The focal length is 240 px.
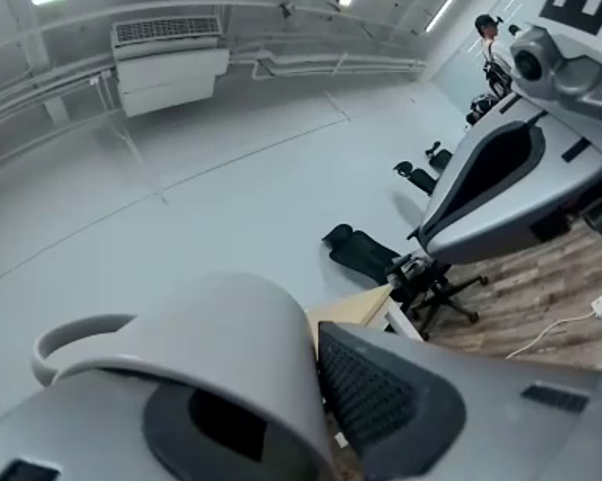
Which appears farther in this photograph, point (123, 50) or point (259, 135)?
point (259, 135)

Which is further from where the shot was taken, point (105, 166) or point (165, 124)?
point (165, 124)

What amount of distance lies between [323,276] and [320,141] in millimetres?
1480

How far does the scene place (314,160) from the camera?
2303 millimetres

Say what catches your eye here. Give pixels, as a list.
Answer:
- cup [198,350]

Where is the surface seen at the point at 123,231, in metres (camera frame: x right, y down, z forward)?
(-1.218, -0.036, 1.389)

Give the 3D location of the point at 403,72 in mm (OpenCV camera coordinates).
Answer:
(2393, -3739, 4344)

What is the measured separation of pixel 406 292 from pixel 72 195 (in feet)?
7.930

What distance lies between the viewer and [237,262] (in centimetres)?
166.3

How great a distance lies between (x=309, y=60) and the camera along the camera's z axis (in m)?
2.144

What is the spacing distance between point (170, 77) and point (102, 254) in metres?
1.405

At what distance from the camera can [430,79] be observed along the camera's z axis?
4.349 metres

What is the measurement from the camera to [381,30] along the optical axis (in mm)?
3309

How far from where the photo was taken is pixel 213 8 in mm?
1488

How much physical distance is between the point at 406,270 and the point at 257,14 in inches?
115.76

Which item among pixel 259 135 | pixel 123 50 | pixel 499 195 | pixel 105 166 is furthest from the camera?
pixel 259 135

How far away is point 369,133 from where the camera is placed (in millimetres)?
2875

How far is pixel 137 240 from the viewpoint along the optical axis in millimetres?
1416
